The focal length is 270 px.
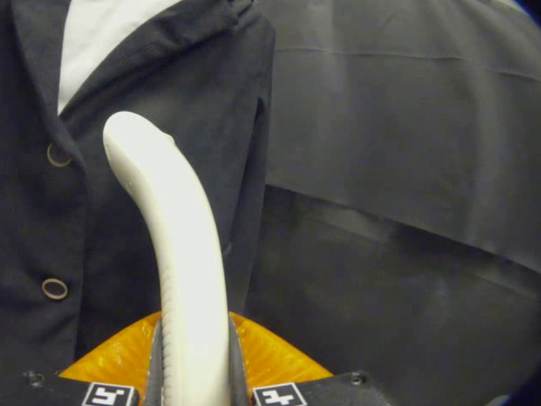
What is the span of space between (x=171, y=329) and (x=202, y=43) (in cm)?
23.7

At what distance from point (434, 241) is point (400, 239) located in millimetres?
67

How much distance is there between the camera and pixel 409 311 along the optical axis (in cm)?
41.4

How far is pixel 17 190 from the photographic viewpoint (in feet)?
0.38

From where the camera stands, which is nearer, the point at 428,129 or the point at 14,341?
the point at 14,341

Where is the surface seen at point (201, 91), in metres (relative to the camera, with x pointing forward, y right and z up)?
(0.206, -0.052, 0.107)

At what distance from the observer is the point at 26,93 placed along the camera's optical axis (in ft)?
0.35

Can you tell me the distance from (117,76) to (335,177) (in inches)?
16.83

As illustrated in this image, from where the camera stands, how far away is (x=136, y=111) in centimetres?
16.9

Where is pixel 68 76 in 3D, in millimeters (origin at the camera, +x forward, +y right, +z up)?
(128, -130, 104)

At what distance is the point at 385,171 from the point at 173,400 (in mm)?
473

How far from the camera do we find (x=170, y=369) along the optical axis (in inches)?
3.26

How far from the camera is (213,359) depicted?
0.09 meters

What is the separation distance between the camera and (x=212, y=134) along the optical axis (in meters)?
0.22

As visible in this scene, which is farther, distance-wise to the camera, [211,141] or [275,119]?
[275,119]

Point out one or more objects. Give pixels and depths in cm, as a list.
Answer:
- white shirt [101,22]: 13.6 cm
- white garment steamer [181,269]: 10.7 cm

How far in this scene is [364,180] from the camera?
1.562 feet

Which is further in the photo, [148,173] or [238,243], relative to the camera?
[238,243]
